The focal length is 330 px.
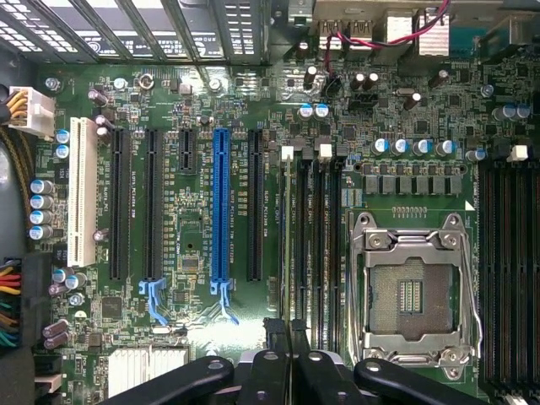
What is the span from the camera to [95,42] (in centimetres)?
18.2

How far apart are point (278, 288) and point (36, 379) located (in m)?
0.152

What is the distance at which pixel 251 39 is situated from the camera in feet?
0.574

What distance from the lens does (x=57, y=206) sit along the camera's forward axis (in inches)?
7.88

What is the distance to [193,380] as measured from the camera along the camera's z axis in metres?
0.083

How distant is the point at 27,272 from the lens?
0.590 feet

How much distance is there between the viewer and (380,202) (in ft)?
0.671

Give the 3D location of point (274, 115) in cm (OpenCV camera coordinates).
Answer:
(0.3, -5.6, 20.5)

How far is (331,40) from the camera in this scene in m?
0.189

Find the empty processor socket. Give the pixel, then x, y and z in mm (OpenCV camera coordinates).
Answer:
[414,294], at (89, 54, 201)

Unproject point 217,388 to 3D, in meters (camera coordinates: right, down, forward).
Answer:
(-0.014, 0.048, 0.086)

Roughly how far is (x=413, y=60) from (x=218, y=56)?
4.43 inches

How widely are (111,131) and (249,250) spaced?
10.8 cm

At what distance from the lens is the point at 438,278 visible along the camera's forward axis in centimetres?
20.2

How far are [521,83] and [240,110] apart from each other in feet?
0.587
